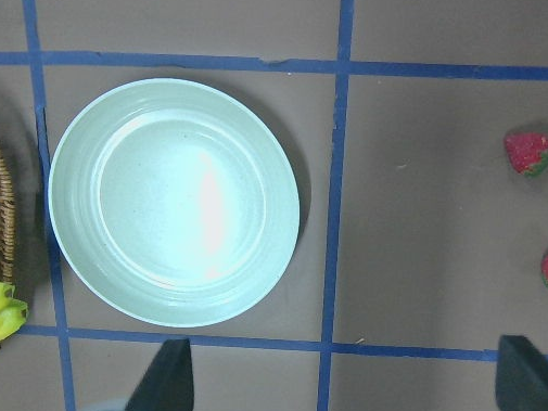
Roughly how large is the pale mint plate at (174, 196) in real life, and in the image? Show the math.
Real size ≈ 19.3 cm
Opposite edges: (49, 203), (297, 203)
Apparent size = 297 - 49 = 248 px
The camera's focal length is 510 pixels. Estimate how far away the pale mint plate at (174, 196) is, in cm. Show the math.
Distance = focal length × real size / apparent size = 510 × 19.3 / 248 = 39.7 cm
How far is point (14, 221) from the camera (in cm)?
39.1
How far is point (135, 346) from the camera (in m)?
0.456
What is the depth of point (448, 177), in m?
0.400
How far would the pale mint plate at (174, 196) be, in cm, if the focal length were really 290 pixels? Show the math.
Distance = focal length × real size / apparent size = 290 × 19.3 / 248 = 22.6 cm
